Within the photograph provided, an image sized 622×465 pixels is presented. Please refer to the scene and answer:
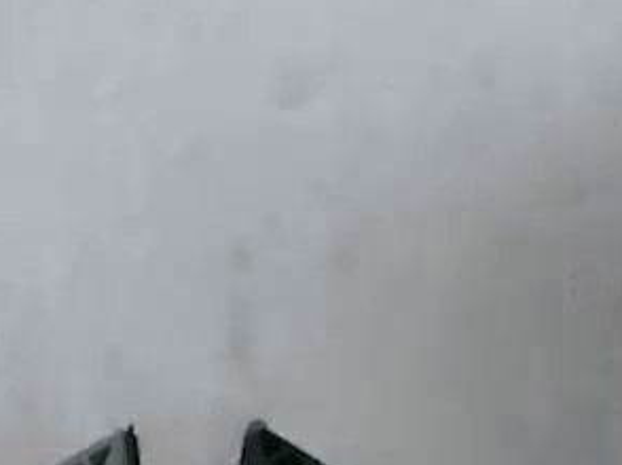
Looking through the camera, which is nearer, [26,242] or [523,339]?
[523,339]

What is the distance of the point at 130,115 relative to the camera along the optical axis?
0.675 ft

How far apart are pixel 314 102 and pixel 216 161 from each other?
22mm

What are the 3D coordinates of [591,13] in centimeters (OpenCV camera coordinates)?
(4.9, -3.8, 17.9)

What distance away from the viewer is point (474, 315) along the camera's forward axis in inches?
6.37

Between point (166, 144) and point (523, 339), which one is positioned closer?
point (523, 339)

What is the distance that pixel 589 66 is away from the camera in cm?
17.4

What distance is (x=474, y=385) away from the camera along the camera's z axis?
0.514 feet

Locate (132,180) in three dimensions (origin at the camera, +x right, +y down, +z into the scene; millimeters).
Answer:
(-37, -11, 198)

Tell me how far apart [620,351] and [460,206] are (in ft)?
0.12

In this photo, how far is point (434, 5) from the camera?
19.1 cm

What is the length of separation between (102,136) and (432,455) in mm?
101

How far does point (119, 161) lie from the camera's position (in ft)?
0.66

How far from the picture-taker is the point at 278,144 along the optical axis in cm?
18.9

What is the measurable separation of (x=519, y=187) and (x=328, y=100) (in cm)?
4.2

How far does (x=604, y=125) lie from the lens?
16.9 centimetres

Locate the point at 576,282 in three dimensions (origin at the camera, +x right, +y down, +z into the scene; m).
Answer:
(0.042, 0.008, 0.159)

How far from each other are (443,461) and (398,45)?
0.08 meters

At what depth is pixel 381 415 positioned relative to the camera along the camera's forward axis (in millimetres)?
160

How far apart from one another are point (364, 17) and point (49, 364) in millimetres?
93
